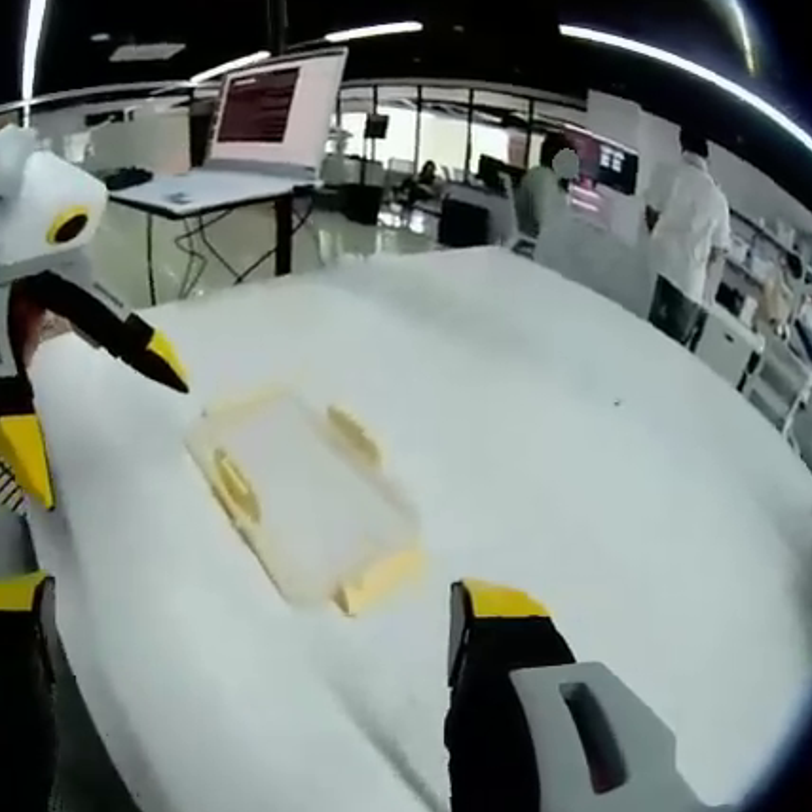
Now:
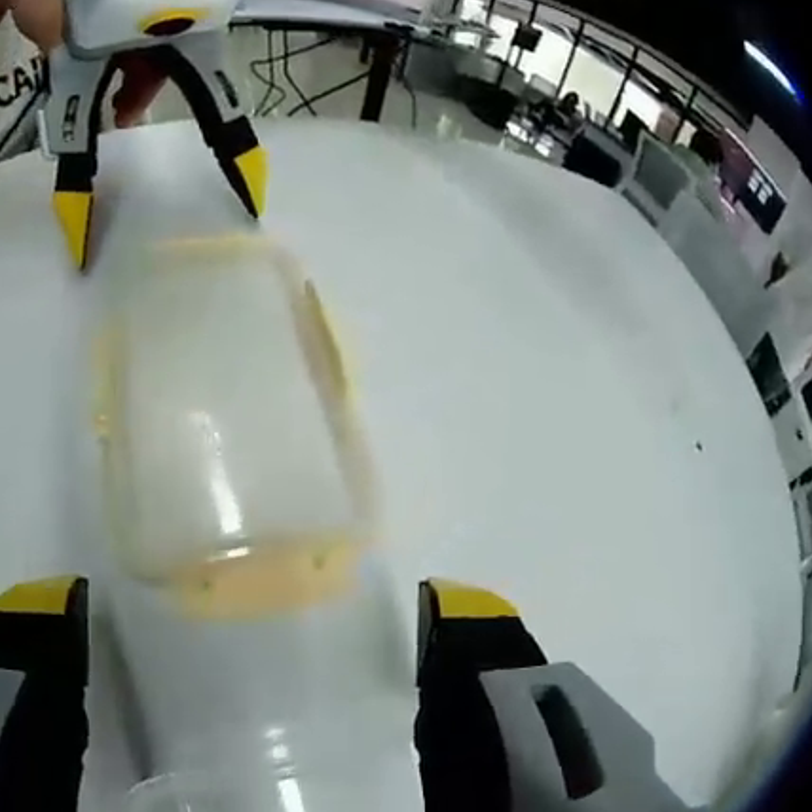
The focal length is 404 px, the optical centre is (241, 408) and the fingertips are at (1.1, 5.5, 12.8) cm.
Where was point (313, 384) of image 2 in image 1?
[348, 466]
